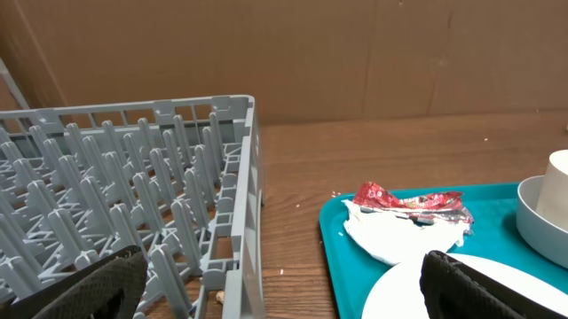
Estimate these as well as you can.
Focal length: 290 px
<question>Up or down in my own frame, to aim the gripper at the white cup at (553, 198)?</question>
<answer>down</answer>
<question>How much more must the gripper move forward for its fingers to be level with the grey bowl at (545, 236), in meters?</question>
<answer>0.142 meters</answer>
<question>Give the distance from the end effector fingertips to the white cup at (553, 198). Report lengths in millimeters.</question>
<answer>310 millimeters</answer>
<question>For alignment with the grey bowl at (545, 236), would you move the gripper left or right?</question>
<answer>right</answer>
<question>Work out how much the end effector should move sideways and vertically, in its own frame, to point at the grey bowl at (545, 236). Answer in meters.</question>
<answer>right by 0.249 meters and down by 0.113 meters</answer>
